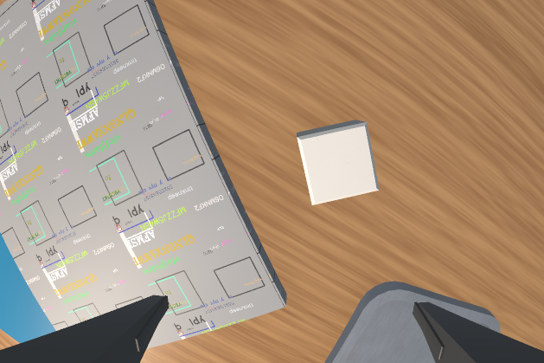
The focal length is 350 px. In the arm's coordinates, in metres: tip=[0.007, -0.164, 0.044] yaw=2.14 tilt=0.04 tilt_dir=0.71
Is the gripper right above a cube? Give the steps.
Cube: pixel (338, 161)
Spot straight below the gripper: (292, 226)
Error right in the image ≈ 0.019 m
Error up in the image ≈ 0.040 m
Image right, in the arm's axes = (cos(yaw), sin(yaw)) = (cos(2.14), sin(2.14)) = (-0.539, 0.842)
Image up, in the arm's axes = (-sin(yaw), cos(yaw)) = (-0.842, -0.539)
Move = error right × image right + error up × image up = 0.019 × (-0.539, 0.842) + 0.040 × (-0.842, -0.539) = (-0.044, -0.006) m
Target = tip + move = (0.007, -0.164) + (-0.044, -0.006) = (-0.037, -0.170) m
Length of the move = √((-0.044)² + (-0.006)²) = 0.044 m
Lined up (within 0.02 m)? 0.044 ≥ 0.02, so no
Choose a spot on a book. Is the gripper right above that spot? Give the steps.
Book: pixel (105, 159)
Spot straight below the gripper: (292, 226)
Error right in the image ≈ -0.096 m
Error up in the image ≈ 0.036 m
Image right, in the arm's axes = (cos(yaw), sin(yaw)) = (cos(2.14), sin(2.14)) = (-0.539, 0.842)
Image up, in the arm's axes = (-sin(yaw), cos(yaw)) = (-0.842, -0.539)
Move = error right × image right + error up × image up = -0.096 × (-0.539, 0.842) + 0.036 × (-0.842, -0.539) = (0.021, -0.100) m
Target = tip + move = (0.007, -0.164) + (0.021, -0.100) = (0.028, -0.264) m
Length of the move = √(0.021² + (-0.100)²) = 0.102 m
Lined up (within 0.02 m)? 0.102 ≥ 0.02, so no
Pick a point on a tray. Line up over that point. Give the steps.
Tray: pixel (391, 340)
Spot straight below the gripper: (292, 226)
Error right in the image ≈ 0.063 m
Error up in the image ≈ -0.072 m
Image right, in the arm's axes = (cos(yaw), sin(yaw)) = (cos(2.14), sin(2.14)) = (-0.539, 0.842)
Image up, in the arm's axes = (-sin(yaw), cos(yaw)) = (-0.842, -0.539)
Move = error right × image right + error up × image up = 0.063 × (-0.539, 0.842) + (-0.072) × (-0.842, -0.539) = (0.027, 0.092) m
Target = tip + move = (0.007, -0.164) + (0.027, 0.092) = (0.034, -0.072) m
Length of the move = √(0.027² + 0.092²) = 0.096 m
Already lined up (within 0.02 m)? 0.096 ≥ 0.02, so no
